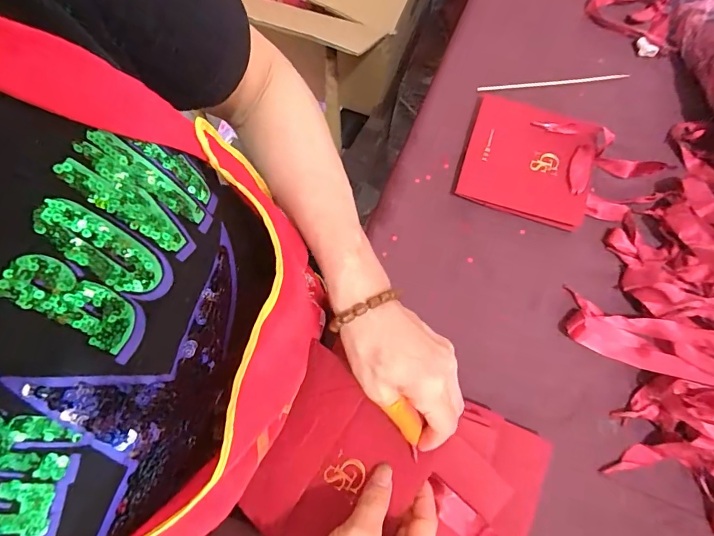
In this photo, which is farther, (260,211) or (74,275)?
(260,211)

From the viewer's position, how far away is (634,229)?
482 millimetres

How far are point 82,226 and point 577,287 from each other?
46.4cm

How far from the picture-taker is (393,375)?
0.885 feet

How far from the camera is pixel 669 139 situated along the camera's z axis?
51.8 centimetres

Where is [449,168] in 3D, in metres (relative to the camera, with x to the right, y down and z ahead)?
(0.108, -0.117, 0.496)

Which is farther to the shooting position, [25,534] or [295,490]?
[295,490]

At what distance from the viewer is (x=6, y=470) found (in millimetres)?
139

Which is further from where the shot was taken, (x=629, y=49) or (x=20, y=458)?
(x=629, y=49)

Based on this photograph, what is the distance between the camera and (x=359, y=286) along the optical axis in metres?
0.29

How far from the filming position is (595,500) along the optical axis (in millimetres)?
396

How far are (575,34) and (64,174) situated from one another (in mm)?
655

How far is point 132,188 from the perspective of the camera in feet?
0.51

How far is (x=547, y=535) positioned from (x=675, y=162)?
1.468ft

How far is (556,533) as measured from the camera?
39.5cm

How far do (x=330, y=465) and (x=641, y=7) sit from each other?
2.290ft

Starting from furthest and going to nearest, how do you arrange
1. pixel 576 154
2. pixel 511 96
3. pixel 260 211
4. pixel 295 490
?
pixel 511 96
pixel 576 154
pixel 295 490
pixel 260 211

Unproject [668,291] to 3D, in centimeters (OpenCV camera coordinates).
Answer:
(31.2, 2.4, 42.4)

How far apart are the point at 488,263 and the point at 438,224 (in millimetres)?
71

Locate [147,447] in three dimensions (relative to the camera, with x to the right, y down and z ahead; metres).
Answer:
(-0.082, 0.070, 0.166)

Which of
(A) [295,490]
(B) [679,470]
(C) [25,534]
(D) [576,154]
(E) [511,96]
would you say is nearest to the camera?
(C) [25,534]

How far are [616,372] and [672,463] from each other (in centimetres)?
9.2

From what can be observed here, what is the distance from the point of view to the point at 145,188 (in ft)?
0.53
